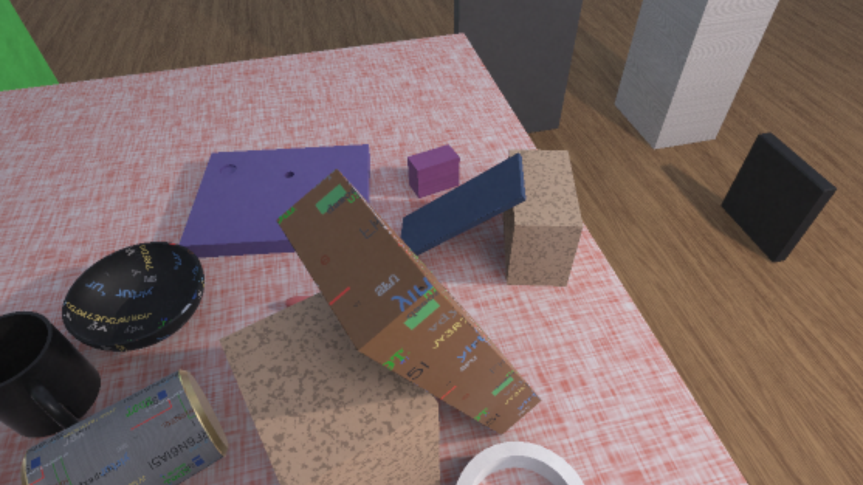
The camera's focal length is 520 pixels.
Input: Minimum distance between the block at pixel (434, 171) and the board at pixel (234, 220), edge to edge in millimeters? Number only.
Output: 47
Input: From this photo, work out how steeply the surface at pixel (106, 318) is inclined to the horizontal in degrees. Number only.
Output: 38
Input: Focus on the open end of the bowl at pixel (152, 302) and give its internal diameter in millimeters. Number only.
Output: 114
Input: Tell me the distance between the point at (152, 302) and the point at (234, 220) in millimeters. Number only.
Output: 117
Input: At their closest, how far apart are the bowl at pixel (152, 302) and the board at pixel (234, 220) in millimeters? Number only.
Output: 21
